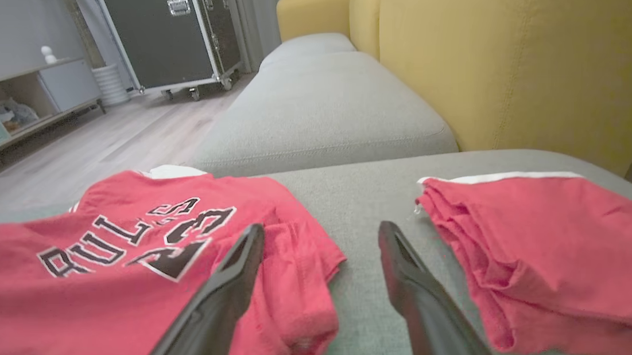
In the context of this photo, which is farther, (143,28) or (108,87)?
(108,87)

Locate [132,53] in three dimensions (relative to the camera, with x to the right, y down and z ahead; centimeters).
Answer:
(-145.7, -98.8, 234.1)

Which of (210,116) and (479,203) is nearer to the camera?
(479,203)

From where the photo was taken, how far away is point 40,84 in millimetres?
2064

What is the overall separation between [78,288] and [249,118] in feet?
1.750

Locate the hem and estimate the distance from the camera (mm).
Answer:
[294, 300], 156 mm

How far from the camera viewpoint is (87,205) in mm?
326

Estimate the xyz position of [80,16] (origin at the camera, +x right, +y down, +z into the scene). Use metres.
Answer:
(-2.137, -1.464, 2.642)

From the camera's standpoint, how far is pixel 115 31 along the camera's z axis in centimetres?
226.8

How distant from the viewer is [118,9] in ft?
7.221

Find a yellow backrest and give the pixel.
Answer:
(501, 54)

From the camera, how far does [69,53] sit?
2.695 m

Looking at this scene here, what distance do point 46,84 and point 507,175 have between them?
2.898m

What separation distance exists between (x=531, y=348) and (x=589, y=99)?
498 millimetres

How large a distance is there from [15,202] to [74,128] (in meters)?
1.311

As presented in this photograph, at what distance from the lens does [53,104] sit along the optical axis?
2.135 m

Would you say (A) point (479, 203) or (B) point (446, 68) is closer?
(A) point (479, 203)

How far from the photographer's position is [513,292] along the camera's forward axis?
0.493 ft

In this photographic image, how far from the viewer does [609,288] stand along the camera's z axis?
0.150m
